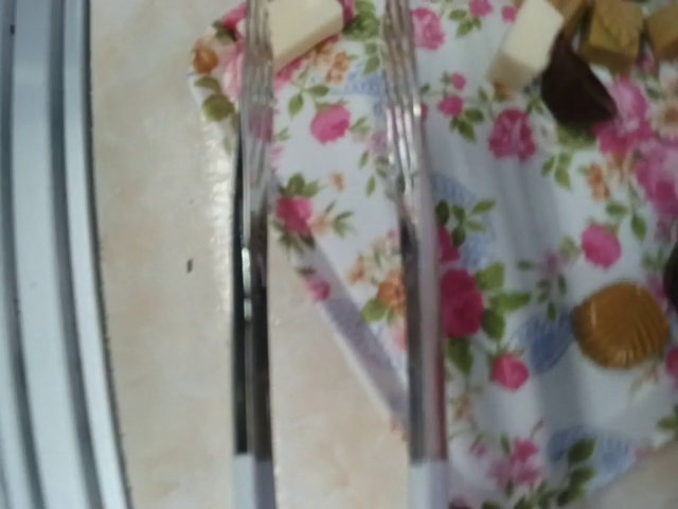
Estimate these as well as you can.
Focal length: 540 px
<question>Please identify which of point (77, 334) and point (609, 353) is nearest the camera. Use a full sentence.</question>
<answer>Weighing point (77, 334) against point (609, 353) for camera distance, the nearer is point (609, 353).</answer>
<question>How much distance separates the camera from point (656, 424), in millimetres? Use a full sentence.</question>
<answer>Point (656, 424) lies at roughly 160 mm from the camera.</answer>
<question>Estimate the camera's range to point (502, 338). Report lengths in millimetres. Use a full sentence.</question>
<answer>Point (502, 338) is at a depth of 180 mm.</answer>
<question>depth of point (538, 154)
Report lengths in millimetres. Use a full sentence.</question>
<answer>Measured from the camera, point (538, 154) is 184 mm away.</answer>
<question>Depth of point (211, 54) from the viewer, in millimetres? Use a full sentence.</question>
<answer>Judging by eye, point (211, 54) is 199 mm from the camera.</answer>
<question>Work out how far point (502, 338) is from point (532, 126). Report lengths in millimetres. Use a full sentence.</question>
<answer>The vector from point (502, 338) to point (532, 126) has a length of 76 mm.</answer>
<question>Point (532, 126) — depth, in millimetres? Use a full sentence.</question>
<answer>The camera is separated from point (532, 126) by 185 mm.</answer>
